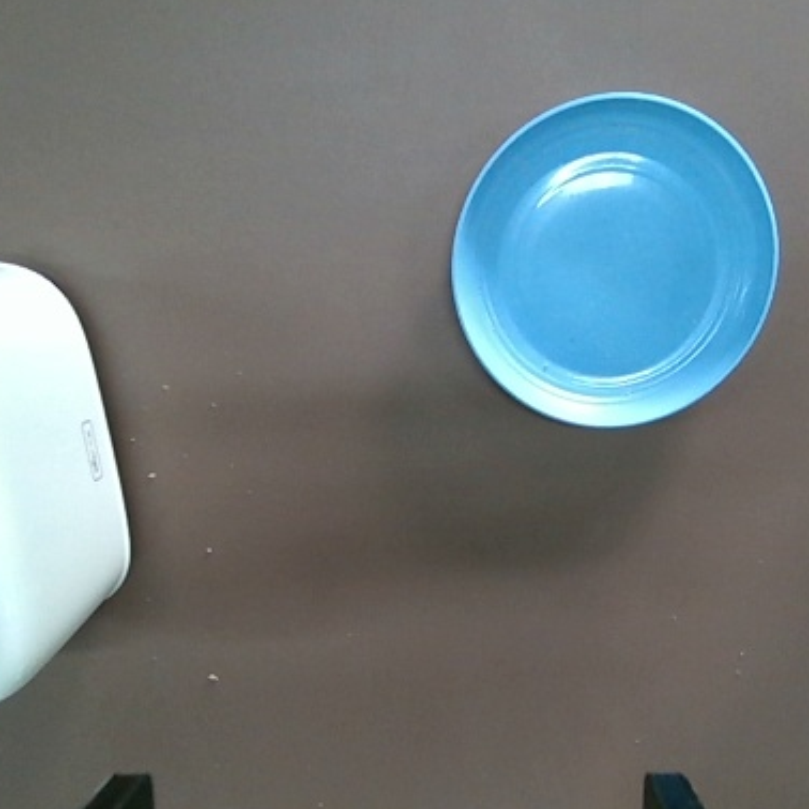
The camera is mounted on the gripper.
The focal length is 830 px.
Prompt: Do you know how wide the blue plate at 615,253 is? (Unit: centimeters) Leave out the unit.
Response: 19.7

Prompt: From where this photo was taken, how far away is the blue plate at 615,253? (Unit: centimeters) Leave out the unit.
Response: 51.8

